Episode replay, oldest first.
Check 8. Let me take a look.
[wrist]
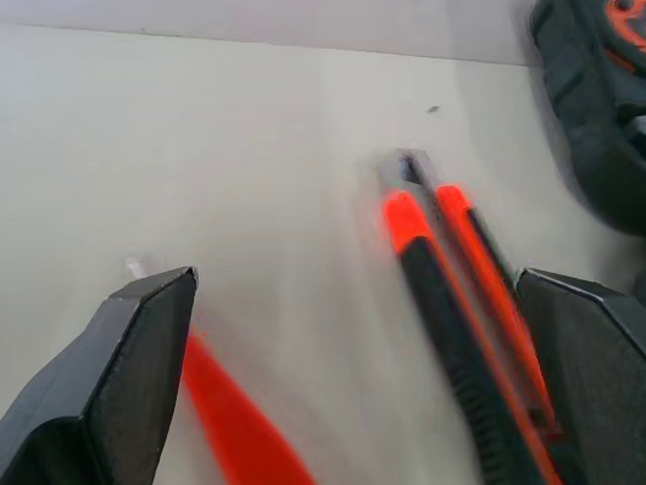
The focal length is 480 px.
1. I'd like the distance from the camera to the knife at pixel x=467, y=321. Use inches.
5.0 inches
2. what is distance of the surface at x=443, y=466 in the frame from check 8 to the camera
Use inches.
4.6 inches
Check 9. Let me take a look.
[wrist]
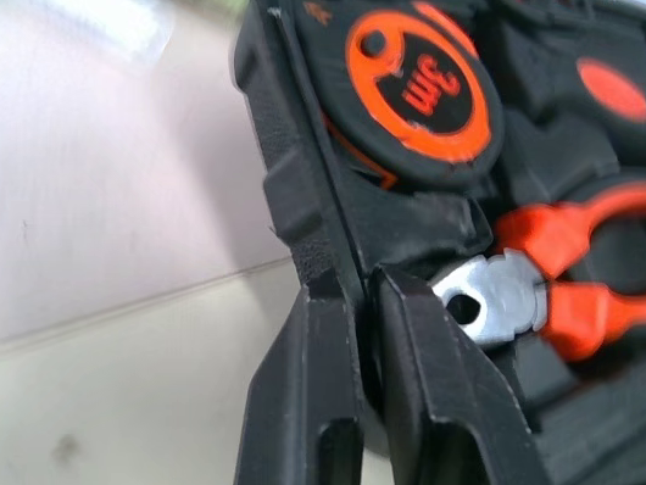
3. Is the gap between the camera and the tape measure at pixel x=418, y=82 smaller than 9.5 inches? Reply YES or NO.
YES
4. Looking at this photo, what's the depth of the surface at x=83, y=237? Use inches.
6.4 inches
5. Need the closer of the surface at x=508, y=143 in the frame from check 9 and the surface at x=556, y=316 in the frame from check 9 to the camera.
The surface at x=556, y=316 in the frame from check 9
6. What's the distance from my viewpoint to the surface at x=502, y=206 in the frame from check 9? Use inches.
4.8 inches
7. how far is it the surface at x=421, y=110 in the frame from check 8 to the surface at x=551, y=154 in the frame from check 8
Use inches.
2.2 inches
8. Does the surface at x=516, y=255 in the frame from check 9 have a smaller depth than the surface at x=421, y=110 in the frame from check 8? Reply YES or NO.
YES
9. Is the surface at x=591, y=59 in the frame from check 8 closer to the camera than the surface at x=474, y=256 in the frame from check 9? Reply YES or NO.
NO
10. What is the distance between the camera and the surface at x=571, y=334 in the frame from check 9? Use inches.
4.5 inches
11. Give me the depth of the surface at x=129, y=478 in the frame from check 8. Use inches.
2.6 inches
